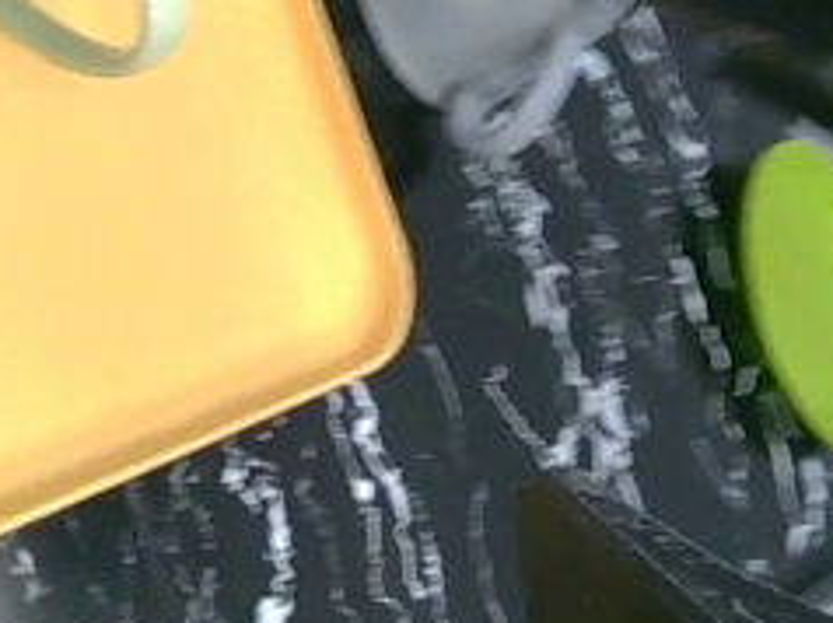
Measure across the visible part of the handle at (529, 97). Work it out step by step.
True size ≈ 4.9 cm
Edge pixels: (452, 139), (575, 73)
Size in pixels = √((575 - 452)² + (139 - 73)²) = 140 px
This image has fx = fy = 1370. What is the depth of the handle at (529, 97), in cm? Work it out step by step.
Distance = focal length × true size / size in pixels = 1370 × 4.9 / 140 = 48.0 cm
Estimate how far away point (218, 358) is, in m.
0.396
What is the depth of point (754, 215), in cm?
61.5
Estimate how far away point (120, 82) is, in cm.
39.4
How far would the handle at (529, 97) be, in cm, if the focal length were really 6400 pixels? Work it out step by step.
Distance = focal length × true size / size in pixels = 6400 × 4.9 / 140 = 224.0 cm
